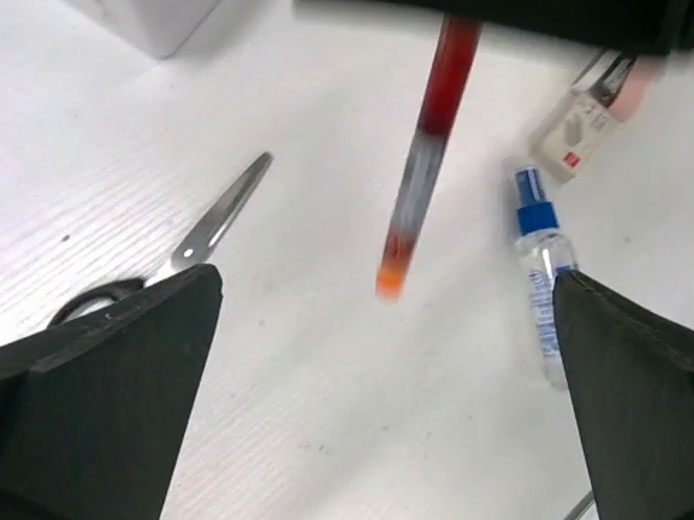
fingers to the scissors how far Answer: ~185 mm
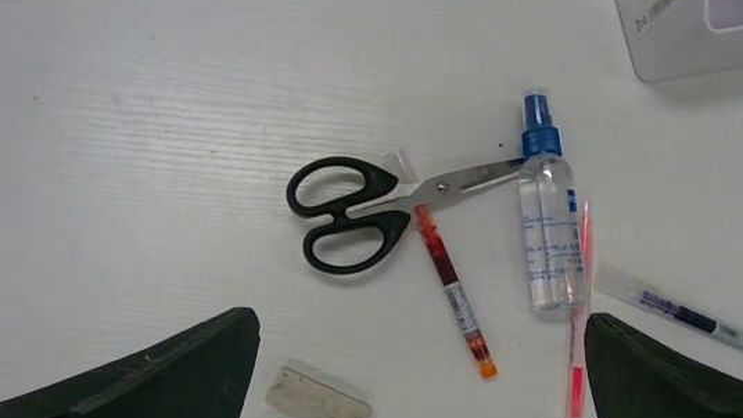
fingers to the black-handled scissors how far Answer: ~161 mm
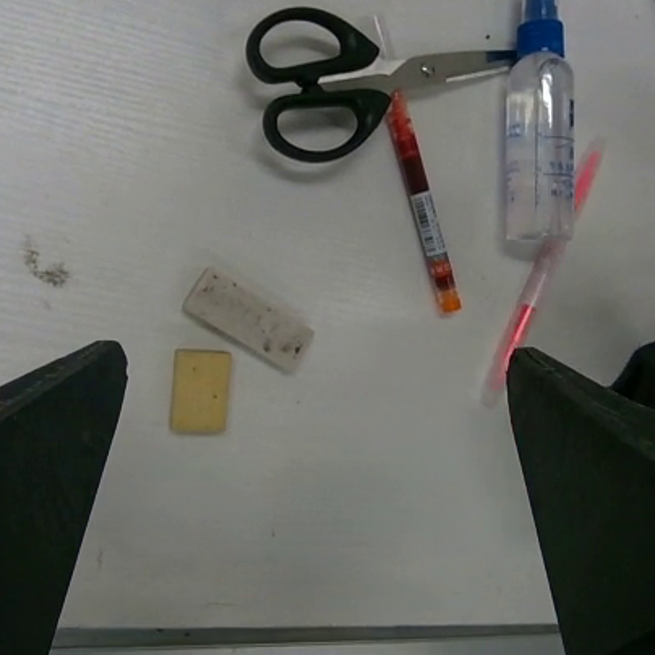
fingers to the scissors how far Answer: ~166 mm
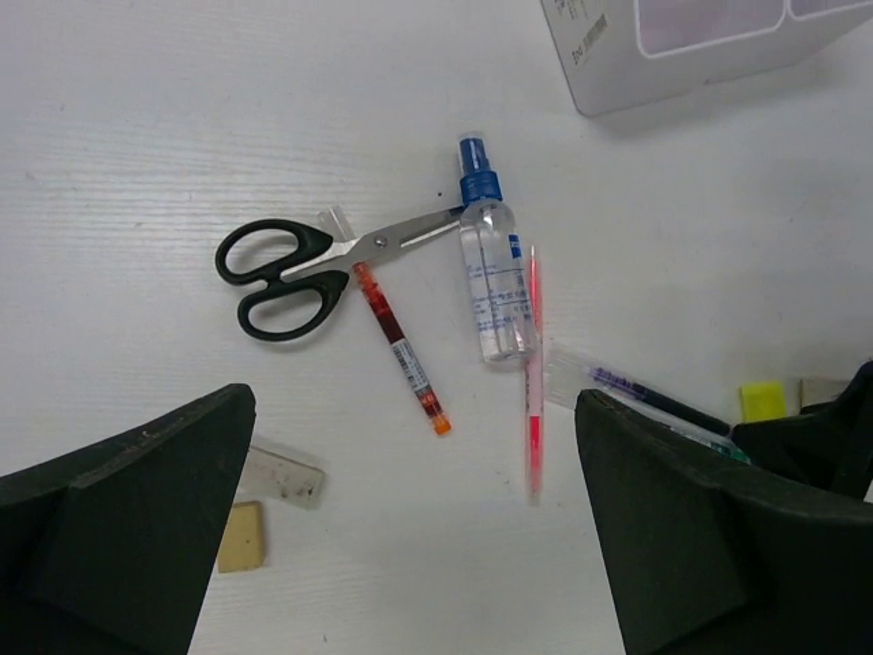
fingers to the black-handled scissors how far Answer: ~159 mm
